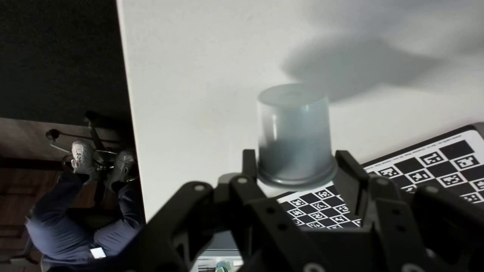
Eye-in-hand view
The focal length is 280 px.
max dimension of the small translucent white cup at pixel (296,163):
6.0 centimetres
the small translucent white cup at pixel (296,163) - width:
3.8 centimetres
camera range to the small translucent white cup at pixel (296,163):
14.5 centimetres
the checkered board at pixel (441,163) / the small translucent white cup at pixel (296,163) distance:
19.4 centimetres
